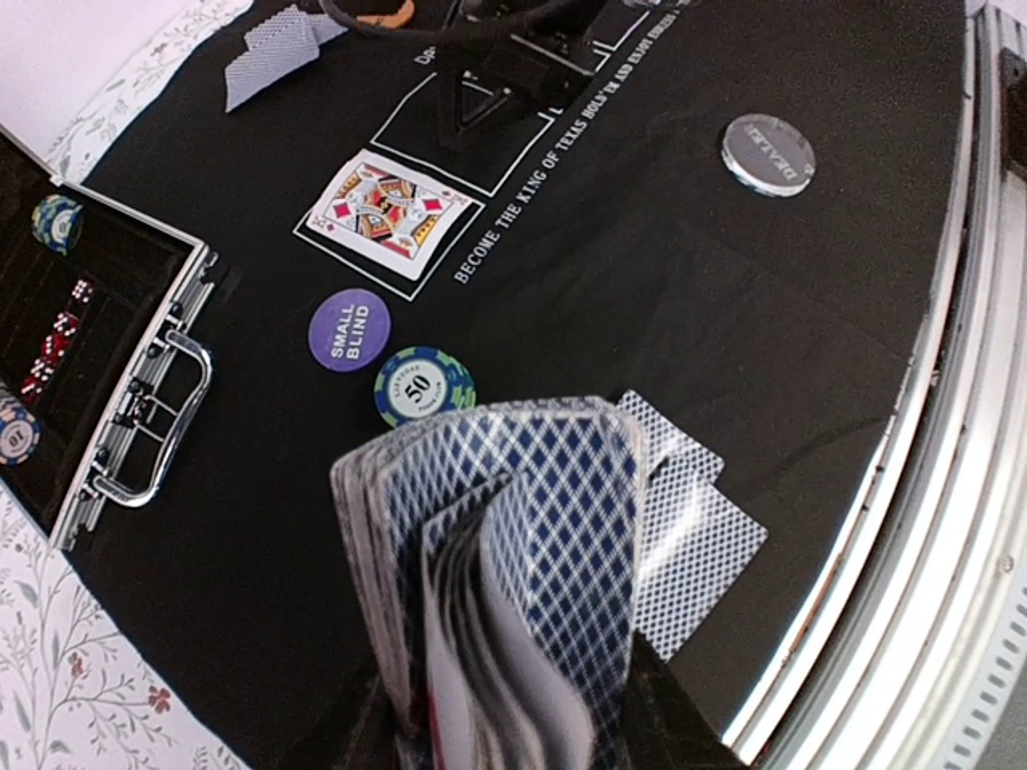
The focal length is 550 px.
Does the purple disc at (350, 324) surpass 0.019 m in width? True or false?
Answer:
True
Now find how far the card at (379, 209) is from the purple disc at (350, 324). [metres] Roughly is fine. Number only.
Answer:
0.07
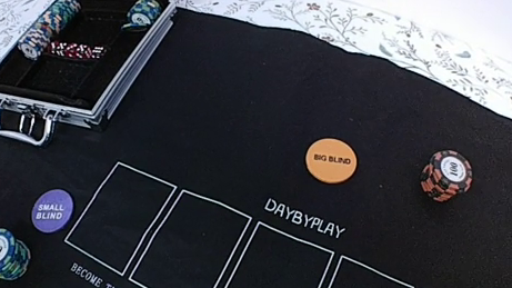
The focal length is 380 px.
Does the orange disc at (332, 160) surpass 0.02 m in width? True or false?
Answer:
True
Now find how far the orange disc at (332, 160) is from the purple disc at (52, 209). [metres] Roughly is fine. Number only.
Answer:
0.27
